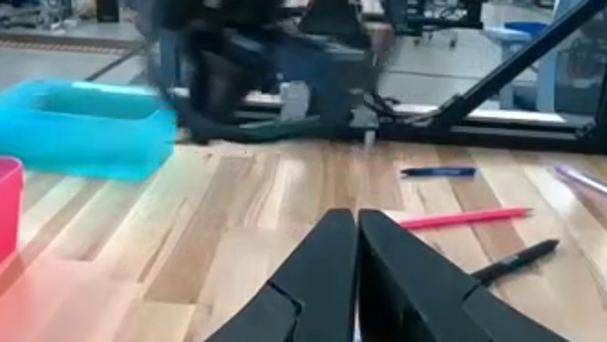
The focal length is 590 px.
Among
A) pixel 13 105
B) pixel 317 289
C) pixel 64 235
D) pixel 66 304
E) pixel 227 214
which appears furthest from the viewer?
pixel 13 105

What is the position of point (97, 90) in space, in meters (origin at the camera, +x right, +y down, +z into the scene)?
(-0.245, -0.096, 0.704)

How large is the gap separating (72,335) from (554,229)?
1.385 feet

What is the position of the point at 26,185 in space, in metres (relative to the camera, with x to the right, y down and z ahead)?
(-0.270, 0.014, 0.580)

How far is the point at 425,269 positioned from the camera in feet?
0.259

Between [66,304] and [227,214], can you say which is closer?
[66,304]

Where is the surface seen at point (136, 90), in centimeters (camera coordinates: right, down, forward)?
(-20.0, -9.7, 70.5)

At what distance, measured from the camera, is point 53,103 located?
0.703m

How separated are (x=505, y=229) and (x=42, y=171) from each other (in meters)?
0.464

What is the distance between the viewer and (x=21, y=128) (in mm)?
603

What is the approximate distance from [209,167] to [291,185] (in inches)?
3.84

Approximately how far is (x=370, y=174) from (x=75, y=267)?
32.5 cm

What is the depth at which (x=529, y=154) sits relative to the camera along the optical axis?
73.9 centimetres

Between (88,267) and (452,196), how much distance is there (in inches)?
13.96

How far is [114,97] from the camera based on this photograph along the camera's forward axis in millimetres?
705

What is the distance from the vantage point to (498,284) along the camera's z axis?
1.521ft

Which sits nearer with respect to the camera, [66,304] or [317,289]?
[317,289]

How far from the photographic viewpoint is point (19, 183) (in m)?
0.460

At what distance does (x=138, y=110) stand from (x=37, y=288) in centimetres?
31.9

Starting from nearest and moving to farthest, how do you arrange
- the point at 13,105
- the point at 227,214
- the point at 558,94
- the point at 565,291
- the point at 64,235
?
the point at 565,291
the point at 64,235
the point at 227,214
the point at 13,105
the point at 558,94

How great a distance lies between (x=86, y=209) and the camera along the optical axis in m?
0.542

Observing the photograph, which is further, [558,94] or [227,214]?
[558,94]

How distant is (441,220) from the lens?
552 millimetres
